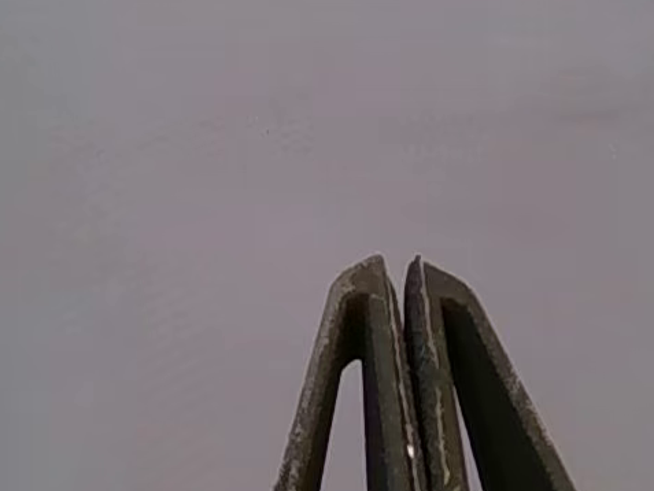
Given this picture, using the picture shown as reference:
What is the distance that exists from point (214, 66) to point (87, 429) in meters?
0.214

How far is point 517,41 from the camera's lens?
20.78 inches

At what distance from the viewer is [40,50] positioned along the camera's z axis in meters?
0.480

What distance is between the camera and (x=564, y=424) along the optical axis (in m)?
0.407

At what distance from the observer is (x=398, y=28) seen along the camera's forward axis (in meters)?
0.521

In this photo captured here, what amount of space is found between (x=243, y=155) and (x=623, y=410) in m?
0.227

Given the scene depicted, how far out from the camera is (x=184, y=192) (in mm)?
447

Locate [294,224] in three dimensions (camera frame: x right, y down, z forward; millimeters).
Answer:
(-17, -10, 445)

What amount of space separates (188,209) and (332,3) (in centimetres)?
16.4

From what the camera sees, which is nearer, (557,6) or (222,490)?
(222,490)

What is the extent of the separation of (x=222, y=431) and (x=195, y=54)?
217 millimetres

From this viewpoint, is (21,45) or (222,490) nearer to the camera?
(222,490)

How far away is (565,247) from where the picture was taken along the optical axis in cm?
45.7

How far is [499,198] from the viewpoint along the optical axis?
0.469 m

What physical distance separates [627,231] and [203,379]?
0.235 meters

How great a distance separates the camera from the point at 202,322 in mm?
411

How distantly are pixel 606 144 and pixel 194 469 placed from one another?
289 mm

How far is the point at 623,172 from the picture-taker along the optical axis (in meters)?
0.488

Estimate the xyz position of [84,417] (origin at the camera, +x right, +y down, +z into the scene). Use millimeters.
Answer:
(-107, 76, 383)

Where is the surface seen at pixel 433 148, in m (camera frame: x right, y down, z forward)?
(0.057, -0.051, 0.480)
